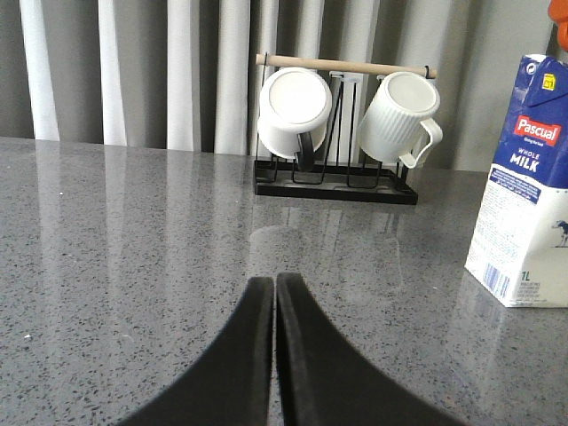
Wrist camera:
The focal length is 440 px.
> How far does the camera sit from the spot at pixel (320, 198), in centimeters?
59.0 cm.
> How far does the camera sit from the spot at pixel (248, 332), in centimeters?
8.4 cm.
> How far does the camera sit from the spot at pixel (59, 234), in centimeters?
42.5 cm.
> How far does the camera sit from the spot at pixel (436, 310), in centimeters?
35.7 cm.
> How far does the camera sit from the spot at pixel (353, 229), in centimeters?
50.0 cm.
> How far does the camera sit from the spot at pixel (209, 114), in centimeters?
78.2 cm.
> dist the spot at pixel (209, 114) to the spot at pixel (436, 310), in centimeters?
55.1 cm.
